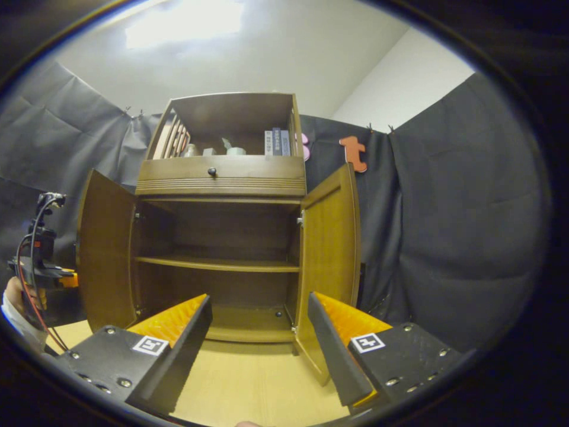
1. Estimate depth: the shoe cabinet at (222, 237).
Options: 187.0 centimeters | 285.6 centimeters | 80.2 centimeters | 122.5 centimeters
80.2 centimeters
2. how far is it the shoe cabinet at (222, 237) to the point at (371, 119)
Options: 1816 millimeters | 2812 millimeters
1816 millimeters
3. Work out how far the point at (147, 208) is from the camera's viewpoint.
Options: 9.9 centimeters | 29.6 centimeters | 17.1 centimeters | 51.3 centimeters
51.3 centimeters
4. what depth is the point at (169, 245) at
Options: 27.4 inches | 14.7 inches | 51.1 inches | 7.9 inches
27.4 inches
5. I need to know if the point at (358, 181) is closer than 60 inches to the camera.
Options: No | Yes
Yes
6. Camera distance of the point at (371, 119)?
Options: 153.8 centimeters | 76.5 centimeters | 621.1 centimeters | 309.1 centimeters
153.8 centimeters
